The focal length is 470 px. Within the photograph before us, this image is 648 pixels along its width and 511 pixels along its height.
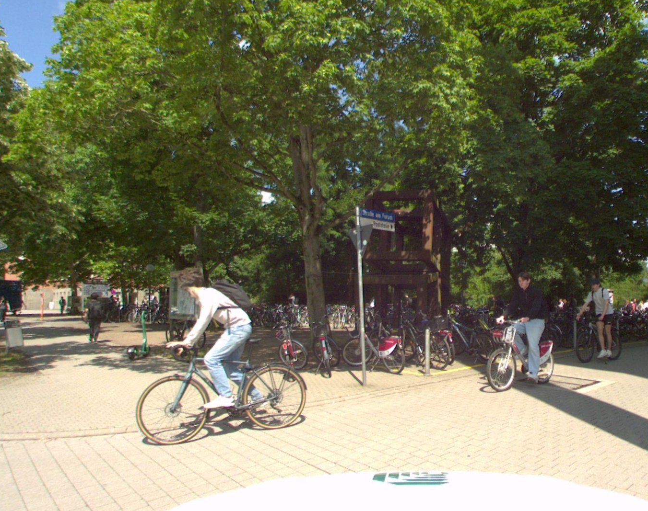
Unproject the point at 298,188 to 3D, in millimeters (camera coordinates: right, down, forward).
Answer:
(-489, -1536, 11508)

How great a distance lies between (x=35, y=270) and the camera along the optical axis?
4582 centimetres

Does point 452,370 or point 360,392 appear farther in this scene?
point 452,370

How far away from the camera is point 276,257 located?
40.1m

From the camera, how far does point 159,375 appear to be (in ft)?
30.4

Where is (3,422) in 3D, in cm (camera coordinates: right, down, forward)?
(-368, 198, 610)

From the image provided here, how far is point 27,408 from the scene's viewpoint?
6.82 metres

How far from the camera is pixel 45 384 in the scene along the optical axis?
28.5 feet

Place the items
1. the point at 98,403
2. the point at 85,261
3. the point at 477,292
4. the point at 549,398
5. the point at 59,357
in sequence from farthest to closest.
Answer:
the point at 85,261
the point at 477,292
the point at 59,357
the point at 98,403
the point at 549,398

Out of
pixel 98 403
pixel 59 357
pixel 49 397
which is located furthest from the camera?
pixel 59 357

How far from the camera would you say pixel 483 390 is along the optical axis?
6.72 metres

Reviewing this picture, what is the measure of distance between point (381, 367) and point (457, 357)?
2.24 m

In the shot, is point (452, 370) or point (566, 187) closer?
point (452, 370)

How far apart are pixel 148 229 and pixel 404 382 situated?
14.2 meters

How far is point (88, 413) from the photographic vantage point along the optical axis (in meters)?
6.43

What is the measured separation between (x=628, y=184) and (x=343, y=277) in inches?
1207

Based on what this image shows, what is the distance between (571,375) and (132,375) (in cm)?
821

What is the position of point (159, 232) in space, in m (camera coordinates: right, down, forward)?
(-5.86, -0.76, 18.79)

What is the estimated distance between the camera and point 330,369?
8300 millimetres

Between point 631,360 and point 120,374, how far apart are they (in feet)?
35.7

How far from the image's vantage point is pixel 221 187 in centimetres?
1339

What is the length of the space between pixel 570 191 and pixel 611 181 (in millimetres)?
1167
